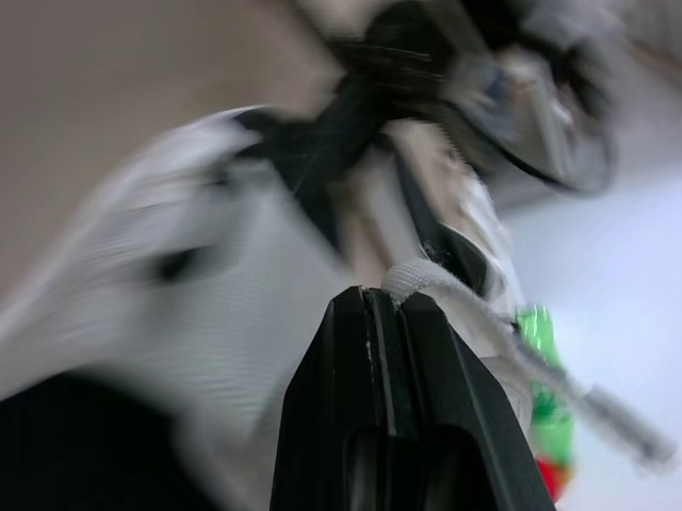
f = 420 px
From the camera, how far is the spot at pixel (158, 186)? Roughly is fine.
13 cm
How far away does the spot at pixel (408, 346) sit from the point where this was shot? Roughly is fine.
7 cm
Estimate the camera's range to the spot at pixel (17, 367). Roughly is fine.
9 cm
